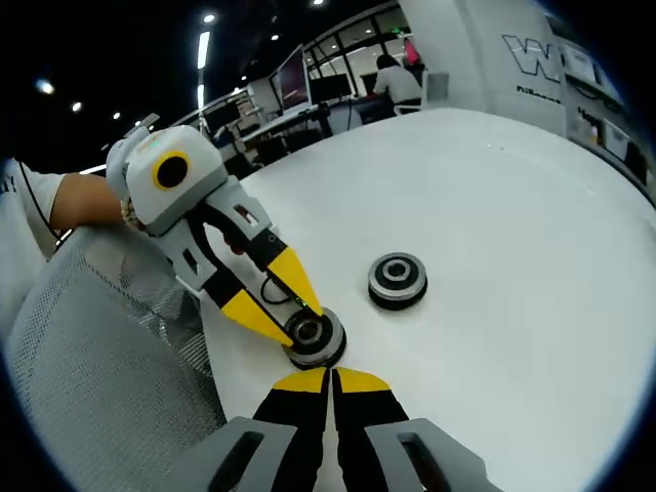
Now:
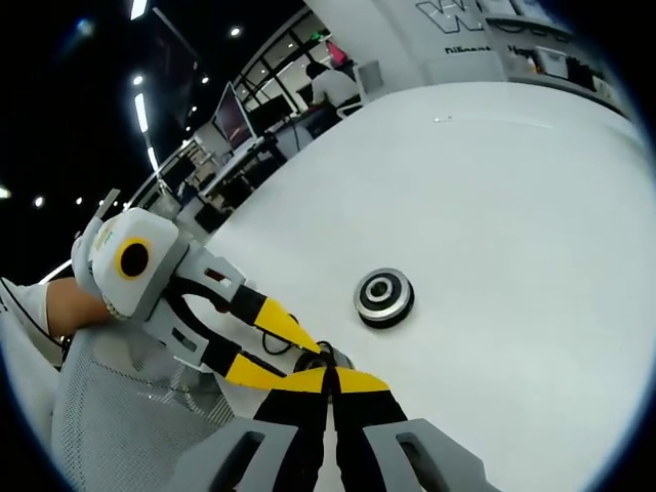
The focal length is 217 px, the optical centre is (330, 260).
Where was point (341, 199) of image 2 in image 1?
[380, 183]
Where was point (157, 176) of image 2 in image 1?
[199, 114]
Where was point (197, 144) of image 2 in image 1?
[248, 95]
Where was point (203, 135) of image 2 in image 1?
[256, 89]
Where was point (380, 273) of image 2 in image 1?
[401, 256]
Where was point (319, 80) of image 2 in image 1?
[385, 72]
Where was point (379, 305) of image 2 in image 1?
[392, 285]
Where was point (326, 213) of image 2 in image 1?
[361, 191]
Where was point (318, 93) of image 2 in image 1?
[380, 84]
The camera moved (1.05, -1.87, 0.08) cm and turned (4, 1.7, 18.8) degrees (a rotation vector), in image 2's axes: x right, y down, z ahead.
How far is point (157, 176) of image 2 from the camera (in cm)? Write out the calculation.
Same point in image 1: (199, 114)
Lens distortion: too large to triangulate
Depth by eye ≈ 355.5 cm
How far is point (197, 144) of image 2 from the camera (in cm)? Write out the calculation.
Same point in image 1: (248, 95)
Lens distortion: too large to triangulate
Depth by eye ≈ 386.1 cm
